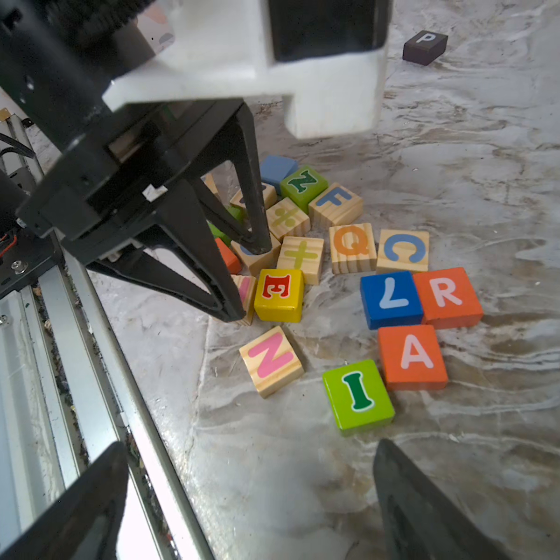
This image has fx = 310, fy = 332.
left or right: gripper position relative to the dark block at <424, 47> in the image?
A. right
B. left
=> B
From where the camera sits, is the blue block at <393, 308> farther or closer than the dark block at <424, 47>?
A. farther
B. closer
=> B
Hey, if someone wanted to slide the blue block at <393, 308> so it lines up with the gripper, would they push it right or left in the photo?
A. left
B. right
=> A
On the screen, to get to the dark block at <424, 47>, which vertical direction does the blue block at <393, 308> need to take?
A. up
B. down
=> A
